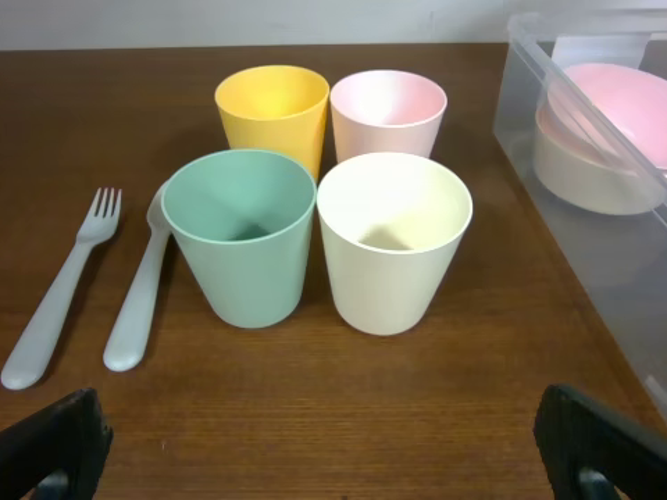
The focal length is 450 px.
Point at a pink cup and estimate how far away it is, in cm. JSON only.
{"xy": [388, 103], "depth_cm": 33.2}
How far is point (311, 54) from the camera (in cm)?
54.7
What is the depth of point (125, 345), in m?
0.26
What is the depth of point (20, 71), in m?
0.53
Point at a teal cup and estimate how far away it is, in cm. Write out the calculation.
Pixel: (239, 195)
Edges: (223, 318), (244, 151)
Span in the image = sqrt((244 - 223)**2 + (318 - 151)**2) = 168 px
Real span ~ 9.6 cm
Distance from the camera = focal length * real span / span in the image = 450 * 9.6 / 168 = 25.7 cm
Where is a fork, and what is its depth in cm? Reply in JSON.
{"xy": [29, 356], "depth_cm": 25.0}
